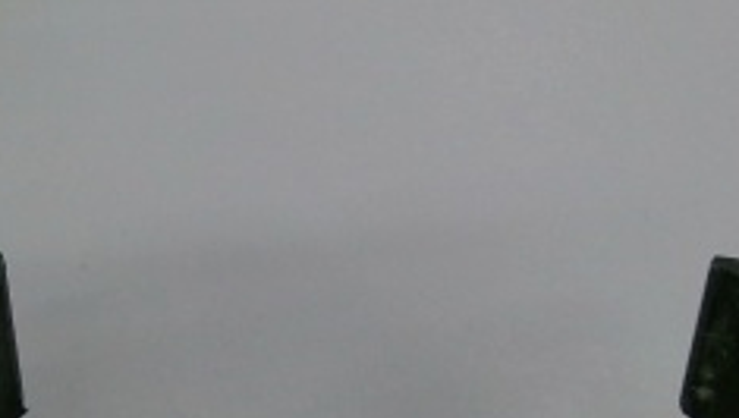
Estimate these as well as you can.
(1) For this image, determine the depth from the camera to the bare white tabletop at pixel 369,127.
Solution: Roughly 22.4 centimeters from the viewpoint.
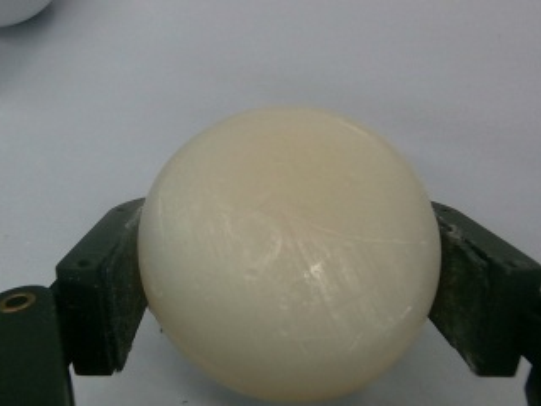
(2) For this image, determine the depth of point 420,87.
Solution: Roughly 15.5 centimeters from the viewpoint.
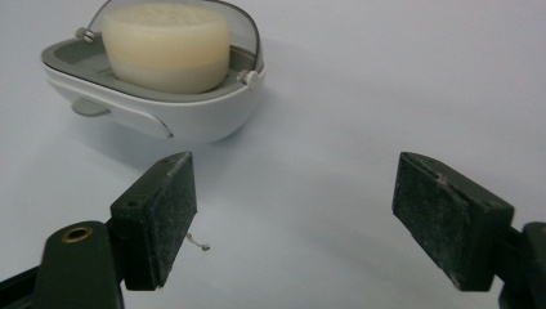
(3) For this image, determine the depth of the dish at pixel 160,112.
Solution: Roughly 12.8 centimeters from the viewpoint.
